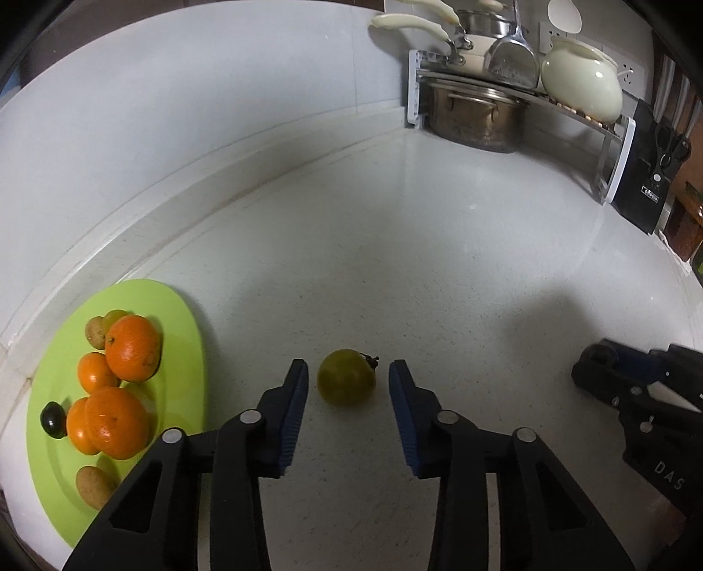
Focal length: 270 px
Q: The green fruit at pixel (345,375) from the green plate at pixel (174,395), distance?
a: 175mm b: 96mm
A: b
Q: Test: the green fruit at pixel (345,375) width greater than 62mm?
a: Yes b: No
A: b
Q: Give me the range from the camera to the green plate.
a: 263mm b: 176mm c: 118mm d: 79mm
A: c
